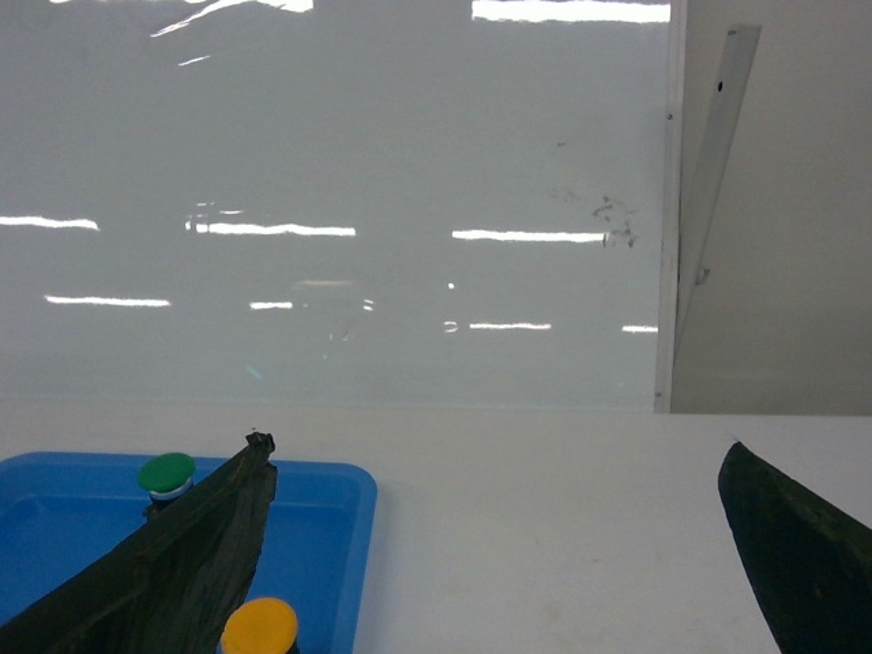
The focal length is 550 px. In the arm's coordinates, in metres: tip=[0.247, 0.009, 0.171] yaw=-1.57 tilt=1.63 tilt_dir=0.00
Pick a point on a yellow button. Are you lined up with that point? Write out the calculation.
Yellow button: at (259, 624)
Going straight down, the gripper lands: below the image
Gap right in the image ≈ -0.103 m
Gap up in the image ≈ 0.105 m
Image right, in the arm's axes = (cos(yaw), sin(yaw)) = (cos(-1.57), sin(-1.57)) = (0.001, -1.000)
Image up, in the arm's axes = (-sin(yaw), cos(yaw)) = (1.000, 0.001)
Move = gap right × image right + gap up × image up = -0.103 × (0.001, -1.000) + 0.105 × (1.000, 0.001) = (0.105, 0.103) m
New position = tip + move = (0.247, 0.009) + (0.105, 0.103) = (0.352, 0.112) m
Length of the move = √(0.105² + 0.103²) = 0.147 m
Lined up (within 0.02 m)? 0.147 ≥ 0.02, so no
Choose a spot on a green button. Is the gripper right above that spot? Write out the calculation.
Green button: at (166, 472)
Going straight down, the gripper lands: below the image
Gap right in the image ≈ -0.203 m
Gap up in the image ≈ 0.216 m
Image right, in the arm's axes = (cos(yaw), sin(yaw)) = (cos(-1.57), sin(-1.57)) = (0.001, -1.000)
Image up, in the arm's axes = (-sin(yaw), cos(yaw)) = (1.000, 0.001)
Move = gap right × image right + gap up × image up = -0.203 × (0.001, -1.000) + 0.216 × (1.000, 0.001) = (0.216, 0.203) m
New position = tip + move = (0.247, 0.009) + (0.216, 0.203) = (0.463, 0.212) m
Length of the move = √(0.216² + 0.203²) = 0.296 m
Lined up (within 0.02 m)? 0.296 ≥ 0.02, so no
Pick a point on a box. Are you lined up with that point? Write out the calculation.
Box: at (327, 545)
Going straight down, the gripper lands: below the image
Gap right in the image ≈ -0.098 m
Gap up in the image ≈ 0.226 m
Image right, in the arm's axes = (cos(yaw), sin(yaw)) = (cos(-1.57), sin(-1.57)) = (0.001, -1.000)
Image up, in the arm's axes = (-sin(yaw), cos(yaw)) = (1.000, 0.001)
Move = gap right × image right + gap up × image up = -0.098 × (0.001, -1.000) + 0.226 × (1.000, 0.001) = (0.226, 0.098) m
New position = tip + move = (0.247, 0.009) + (0.226, 0.098) = (0.473, 0.107) m
Length of the move = √(0.226² + 0.098²) = 0.246 m
Lined up (within 0.02 m)? 0.246 ≥ 0.02, so no
